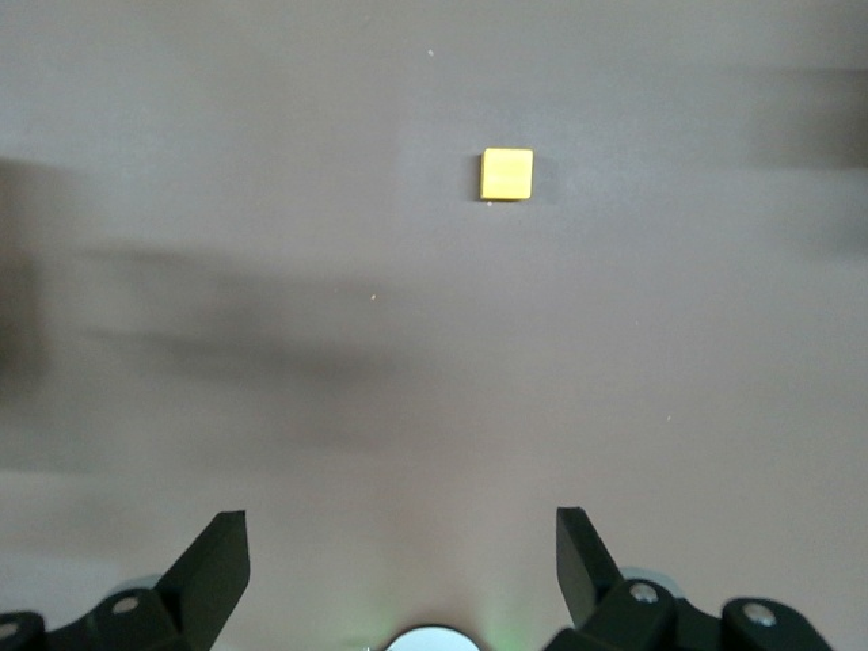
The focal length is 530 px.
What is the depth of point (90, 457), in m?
0.677
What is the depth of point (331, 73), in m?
0.568
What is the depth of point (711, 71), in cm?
55.7
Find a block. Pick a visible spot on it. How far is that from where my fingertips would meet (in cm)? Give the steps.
Where the fingertips would meet: at (402, 518), depth ≈ 16.4 cm
Block: at (505, 174), depth ≈ 54.3 cm
Ahead = object depth - fingertip depth = 54.3 - 16.4 = 37.9 cm
Right of the fingertips ≈ 8.1 cm
Down from the fingertips ≈ -21.9 cm
Distance = sqrt(ahead^2 + right^2 + down^2) = sqrt(37.9^2 + 8.1^2 + (-21.9)^2) = 44.5 cm
